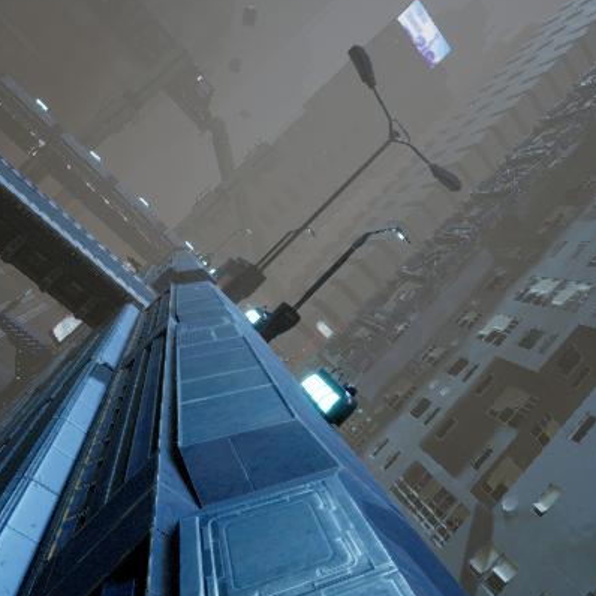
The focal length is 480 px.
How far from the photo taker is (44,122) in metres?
46.2

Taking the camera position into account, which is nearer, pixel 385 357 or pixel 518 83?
pixel 385 357

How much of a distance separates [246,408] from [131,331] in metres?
8.94

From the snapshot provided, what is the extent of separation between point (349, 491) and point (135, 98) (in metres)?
62.4

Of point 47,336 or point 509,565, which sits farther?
point 47,336

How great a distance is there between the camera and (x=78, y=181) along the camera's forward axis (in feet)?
156

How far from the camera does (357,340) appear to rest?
30472 mm

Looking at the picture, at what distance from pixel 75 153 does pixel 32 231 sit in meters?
35.7

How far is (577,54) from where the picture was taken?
2044 inches

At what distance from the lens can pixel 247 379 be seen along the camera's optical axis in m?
4.97

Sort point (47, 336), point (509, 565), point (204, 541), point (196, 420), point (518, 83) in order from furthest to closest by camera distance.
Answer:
point (518, 83), point (47, 336), point (509, 565), point (196, 420), point (204, 541)

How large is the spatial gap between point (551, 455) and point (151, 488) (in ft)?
58.6

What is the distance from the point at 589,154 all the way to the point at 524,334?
1548cm

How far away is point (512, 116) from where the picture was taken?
171ft

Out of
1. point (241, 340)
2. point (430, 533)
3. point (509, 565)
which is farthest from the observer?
point (430, 533)

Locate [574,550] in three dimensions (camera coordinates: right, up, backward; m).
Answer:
(8.67, -7.90, -13.86)

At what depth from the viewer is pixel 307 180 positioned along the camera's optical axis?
259 feet

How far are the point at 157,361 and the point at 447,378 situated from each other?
68.7ft

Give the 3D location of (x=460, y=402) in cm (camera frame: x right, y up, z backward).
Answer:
(825, -524, -2315)

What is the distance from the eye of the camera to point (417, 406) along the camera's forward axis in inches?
996

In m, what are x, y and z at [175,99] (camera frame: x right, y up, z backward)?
(-14.80, 24.76, -63.00)

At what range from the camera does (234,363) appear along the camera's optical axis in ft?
18.5
